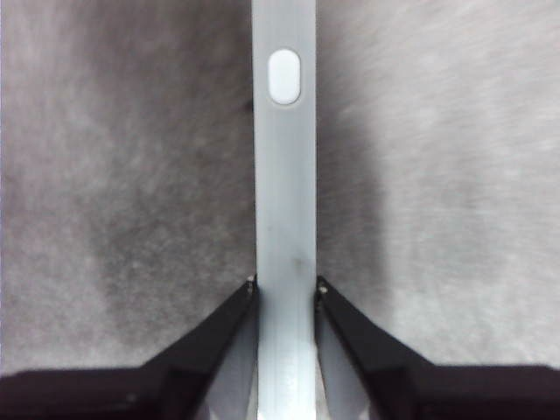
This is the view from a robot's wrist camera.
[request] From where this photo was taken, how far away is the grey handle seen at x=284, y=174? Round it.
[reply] 0.11 m
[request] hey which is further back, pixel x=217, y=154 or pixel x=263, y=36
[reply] pixel x=217, y=154
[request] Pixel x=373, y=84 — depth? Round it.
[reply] 0.15 m
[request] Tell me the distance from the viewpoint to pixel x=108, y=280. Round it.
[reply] 0.13 m
